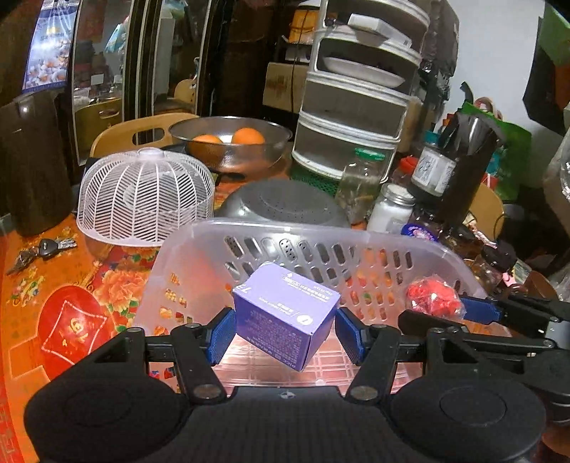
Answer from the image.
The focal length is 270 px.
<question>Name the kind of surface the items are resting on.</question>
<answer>A table with a colourful, mostly orange patterned cover</answer>
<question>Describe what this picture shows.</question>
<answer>A gripper holds a purple box over a clear slotted basket on a cluttered table with an orange patterned cover, with bowls, jars and stacked containers behind it.</answer>
<question>Would you say the point located at (285, 205) sits under 30 in away from the camera? True or false?</question>
<answer>true</answer>
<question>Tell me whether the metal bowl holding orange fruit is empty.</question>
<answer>No, it has orange fruit in it</answer>
<question>how far away is point (201, 249) from the camera in this shot
Use inches.</question>
<answer>Point (201, 249) lies at roughly 8.6 in from the camera.</answer>
<question>point (195, 108) further from lens than point (152, 140)
True or false?</question>
<answer>true</answer>
